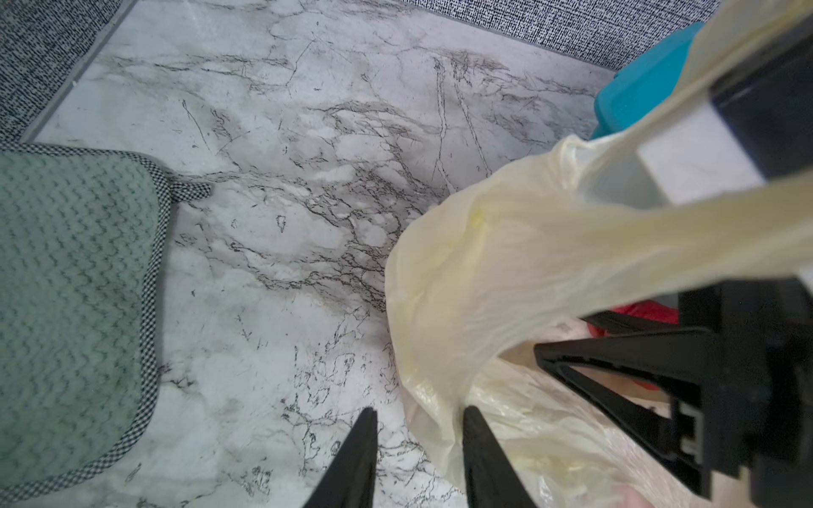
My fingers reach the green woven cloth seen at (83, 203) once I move 240 millimeters to the left, 29 millimeters up and 138 millimeters forward.
